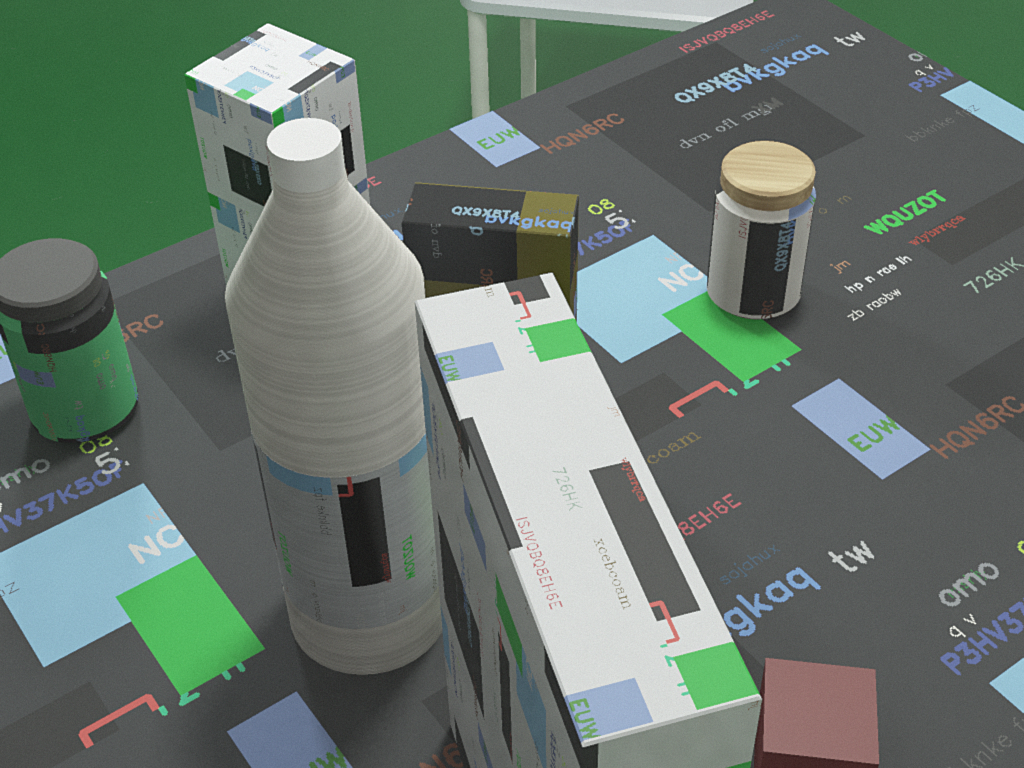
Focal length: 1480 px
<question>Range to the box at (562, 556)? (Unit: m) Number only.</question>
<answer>0.471</answer>
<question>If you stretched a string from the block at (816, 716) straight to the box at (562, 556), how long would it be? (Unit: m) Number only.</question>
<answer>0.283</answer>
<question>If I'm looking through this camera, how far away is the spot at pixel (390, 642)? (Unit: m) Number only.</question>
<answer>0.772</answer>
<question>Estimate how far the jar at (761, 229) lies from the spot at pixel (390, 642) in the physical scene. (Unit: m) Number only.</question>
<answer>0.354</answer>
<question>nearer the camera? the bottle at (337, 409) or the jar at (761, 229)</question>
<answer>bottle</answer>
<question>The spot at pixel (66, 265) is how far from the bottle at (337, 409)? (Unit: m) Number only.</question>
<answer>0.287</answer>
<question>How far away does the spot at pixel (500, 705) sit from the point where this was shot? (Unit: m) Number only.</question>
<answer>0.568</answer>
